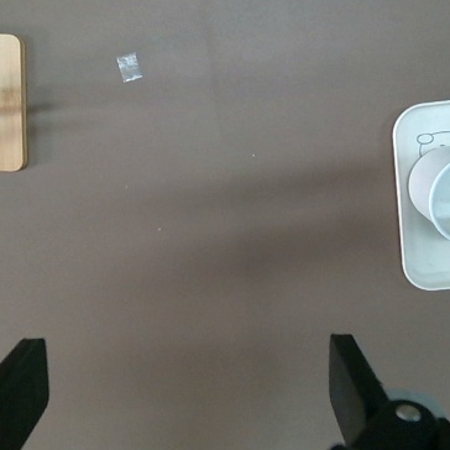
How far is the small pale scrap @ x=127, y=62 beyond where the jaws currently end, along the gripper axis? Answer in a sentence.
To be level with the small pale scrap @ x=127, y=62, the gripper must still advance 39.9 centimeters.
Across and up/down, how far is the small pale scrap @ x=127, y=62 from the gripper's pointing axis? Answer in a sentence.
Aligning the claw with the small pale scrap @ x=127, y=62 in the gripper's frame takes 9.8 centimeters to the left and 14.7 centimeters up.
